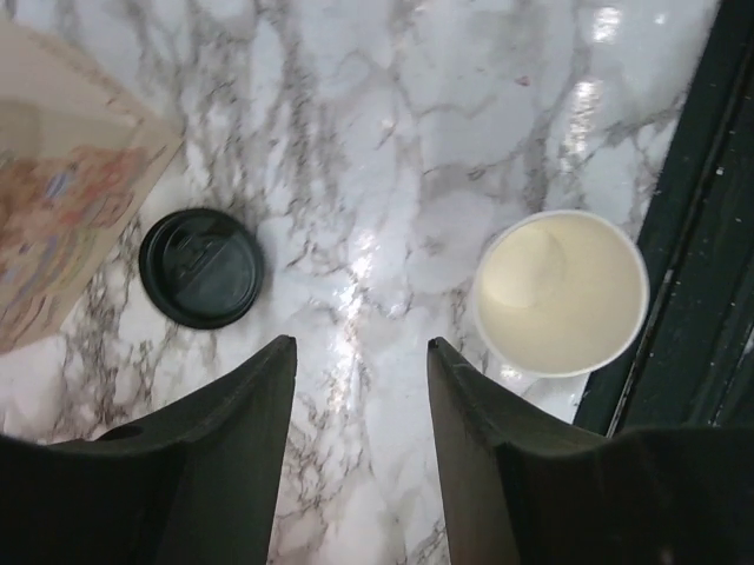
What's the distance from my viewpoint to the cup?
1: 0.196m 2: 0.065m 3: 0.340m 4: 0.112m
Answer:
3
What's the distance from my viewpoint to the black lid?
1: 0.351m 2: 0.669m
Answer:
1
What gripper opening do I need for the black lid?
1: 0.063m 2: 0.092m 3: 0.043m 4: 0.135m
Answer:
2
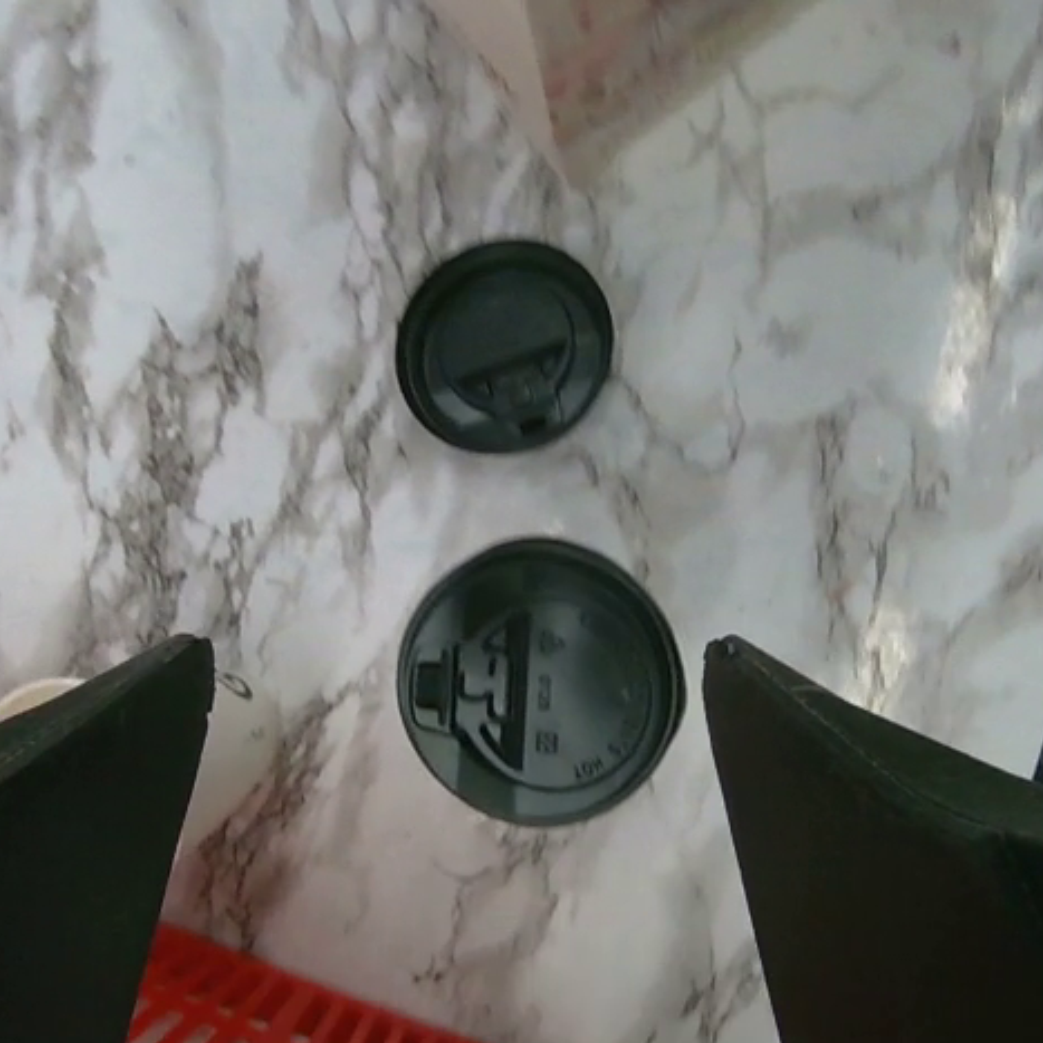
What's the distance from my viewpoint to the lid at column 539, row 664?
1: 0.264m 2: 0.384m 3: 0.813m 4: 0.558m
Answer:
1
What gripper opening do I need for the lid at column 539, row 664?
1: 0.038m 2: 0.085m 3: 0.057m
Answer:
2
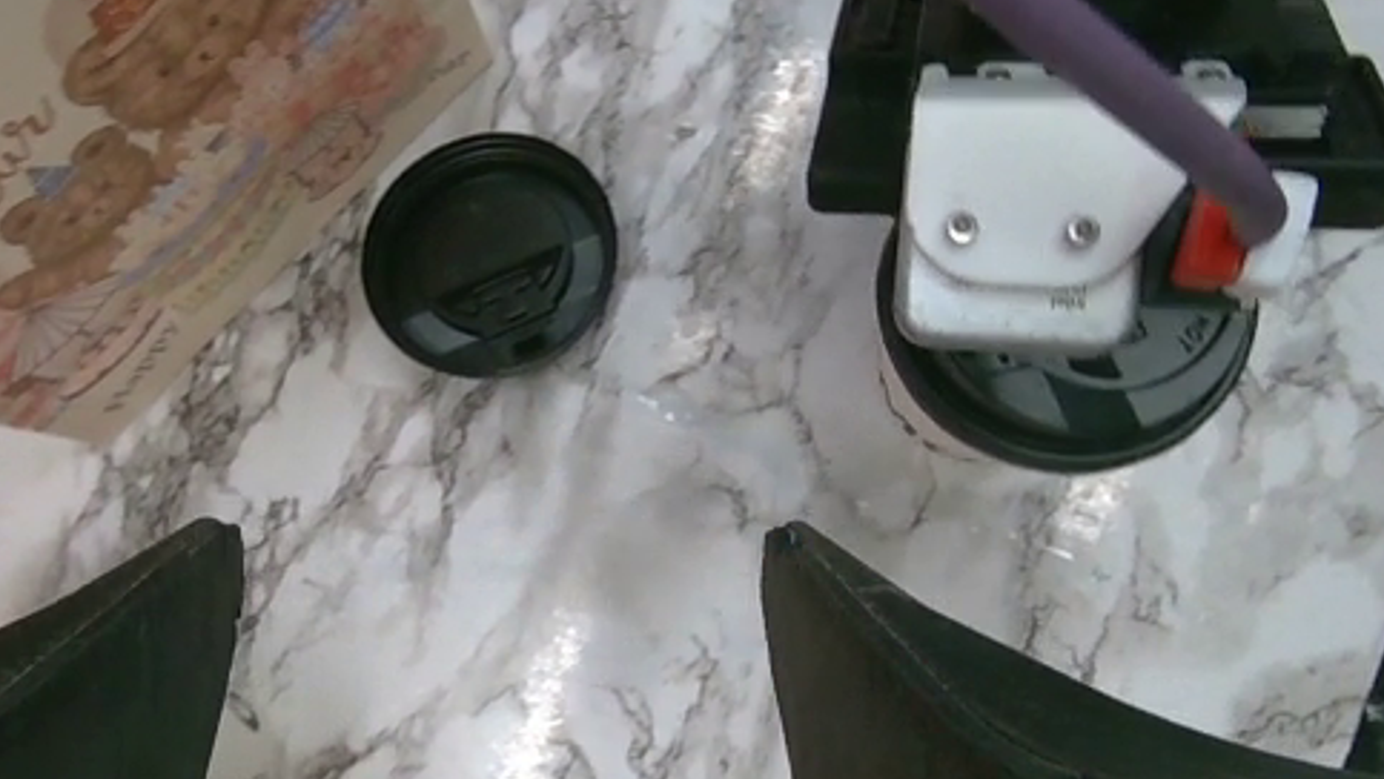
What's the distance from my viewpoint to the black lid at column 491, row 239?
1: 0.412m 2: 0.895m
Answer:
1
